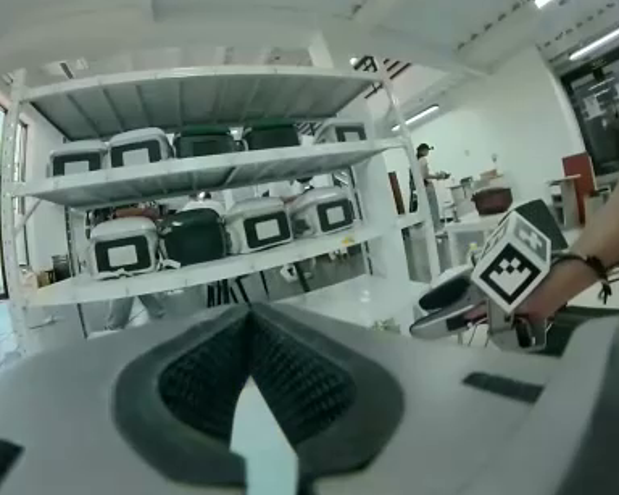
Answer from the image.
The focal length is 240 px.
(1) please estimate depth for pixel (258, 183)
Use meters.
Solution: About 1.479 m.
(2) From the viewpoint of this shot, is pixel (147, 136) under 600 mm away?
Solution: nope
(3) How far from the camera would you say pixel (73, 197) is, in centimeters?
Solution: That's 76.0 cm.
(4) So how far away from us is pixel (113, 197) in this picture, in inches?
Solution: Around 39.5 in.
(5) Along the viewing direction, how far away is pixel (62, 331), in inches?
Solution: Around 78.4 in.
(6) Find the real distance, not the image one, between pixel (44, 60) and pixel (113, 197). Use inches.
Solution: I get 51.8 in.
